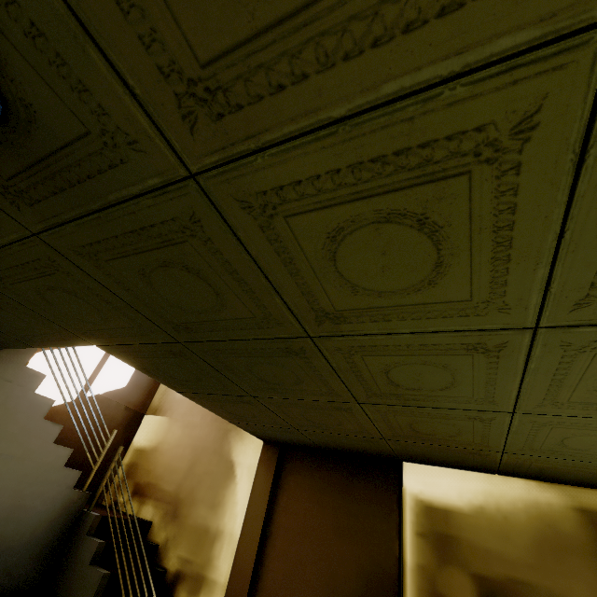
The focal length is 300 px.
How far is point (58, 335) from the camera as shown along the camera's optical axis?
2.50 meters

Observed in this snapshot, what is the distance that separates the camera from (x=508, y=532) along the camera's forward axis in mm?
2957

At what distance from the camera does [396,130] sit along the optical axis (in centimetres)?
73

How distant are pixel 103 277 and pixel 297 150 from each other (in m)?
1.32

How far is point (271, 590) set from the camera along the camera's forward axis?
3.44 metres

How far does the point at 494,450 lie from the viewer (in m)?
2.57

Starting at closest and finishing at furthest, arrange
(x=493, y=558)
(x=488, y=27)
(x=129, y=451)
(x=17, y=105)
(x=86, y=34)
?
1. (x=488, y=27)
2. (x=86, y=34)
3. (x=17, y=105)
4. (x=493, y=558)
5. (x=129, y=451)

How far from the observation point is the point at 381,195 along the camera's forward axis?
88 cm

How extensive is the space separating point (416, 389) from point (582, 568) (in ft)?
8.62

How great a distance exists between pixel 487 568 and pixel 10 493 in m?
5.09

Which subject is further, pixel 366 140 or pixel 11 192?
pixel 11 192

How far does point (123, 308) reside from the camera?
1.83 meters

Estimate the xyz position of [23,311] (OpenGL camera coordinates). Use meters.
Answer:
(-2.04, -0.09, -2.21)

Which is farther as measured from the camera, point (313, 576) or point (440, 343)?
point (313, 576)

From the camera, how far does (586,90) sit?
601 millimetres

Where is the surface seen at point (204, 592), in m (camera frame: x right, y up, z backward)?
(-1.16, -3.64, -3.69)

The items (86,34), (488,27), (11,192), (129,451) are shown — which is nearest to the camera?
(488,27)

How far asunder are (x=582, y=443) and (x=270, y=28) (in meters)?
2.93

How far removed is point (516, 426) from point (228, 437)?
4.12 meters

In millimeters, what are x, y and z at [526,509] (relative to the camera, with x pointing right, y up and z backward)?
(2294, -2125, -3002)

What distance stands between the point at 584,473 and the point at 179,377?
366 centimetres

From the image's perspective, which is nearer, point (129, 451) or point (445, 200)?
point (445, 200)

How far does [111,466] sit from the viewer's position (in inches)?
167
